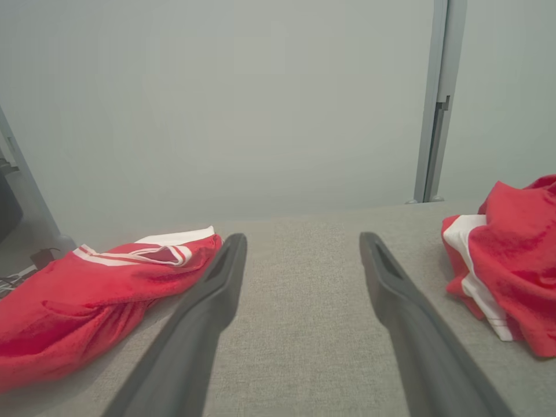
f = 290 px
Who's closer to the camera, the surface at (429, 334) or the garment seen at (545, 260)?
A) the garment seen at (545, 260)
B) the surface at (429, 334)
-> B)
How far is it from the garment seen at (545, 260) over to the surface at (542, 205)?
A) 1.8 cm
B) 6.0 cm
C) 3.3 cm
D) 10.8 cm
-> B)
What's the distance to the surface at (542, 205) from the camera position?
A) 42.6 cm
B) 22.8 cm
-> B)
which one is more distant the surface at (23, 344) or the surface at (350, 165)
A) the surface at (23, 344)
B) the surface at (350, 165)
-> B)
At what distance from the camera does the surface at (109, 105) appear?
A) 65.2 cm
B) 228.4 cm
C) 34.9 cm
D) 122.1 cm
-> A)
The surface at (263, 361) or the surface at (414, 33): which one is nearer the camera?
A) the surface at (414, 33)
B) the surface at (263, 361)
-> B)
